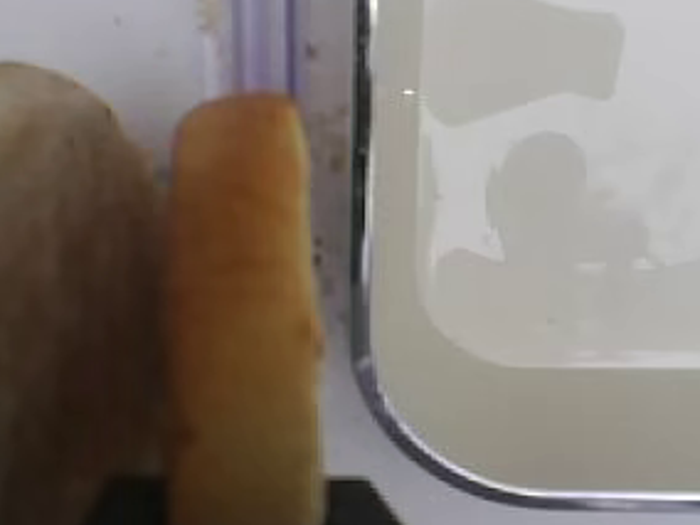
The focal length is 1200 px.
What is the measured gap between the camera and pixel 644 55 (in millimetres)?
182

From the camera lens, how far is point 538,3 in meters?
0.18

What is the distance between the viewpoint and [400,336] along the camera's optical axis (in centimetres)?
19.2

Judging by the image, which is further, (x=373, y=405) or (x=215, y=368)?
(x=373, y=405)

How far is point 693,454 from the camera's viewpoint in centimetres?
18.7

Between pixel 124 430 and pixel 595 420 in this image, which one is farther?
pixel 595 420

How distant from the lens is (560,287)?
0.641 ft

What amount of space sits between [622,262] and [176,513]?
11.0 centimetres

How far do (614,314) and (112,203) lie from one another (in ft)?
0.28

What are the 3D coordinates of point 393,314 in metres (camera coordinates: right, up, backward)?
(0.007, -0.008, -0.191)

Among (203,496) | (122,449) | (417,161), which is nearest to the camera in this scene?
(203,496)

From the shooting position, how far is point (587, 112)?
0.606ft

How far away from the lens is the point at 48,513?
0.450ft

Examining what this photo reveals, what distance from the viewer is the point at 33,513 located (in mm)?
133

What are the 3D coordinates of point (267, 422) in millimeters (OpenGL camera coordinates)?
(-7, -13, -101)

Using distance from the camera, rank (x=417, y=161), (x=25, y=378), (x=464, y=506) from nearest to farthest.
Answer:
(x=25, y=378), (x=417, y=161), (x=464, y=506)

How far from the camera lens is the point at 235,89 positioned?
182 mm

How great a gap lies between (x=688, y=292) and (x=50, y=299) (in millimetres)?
106

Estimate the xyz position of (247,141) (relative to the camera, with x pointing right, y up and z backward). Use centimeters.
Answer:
(-1.0, 1.1, -11.3)

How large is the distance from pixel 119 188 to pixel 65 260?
1.8cm

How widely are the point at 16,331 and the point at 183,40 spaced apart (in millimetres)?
66

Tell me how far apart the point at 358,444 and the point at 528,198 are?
0.05 meters
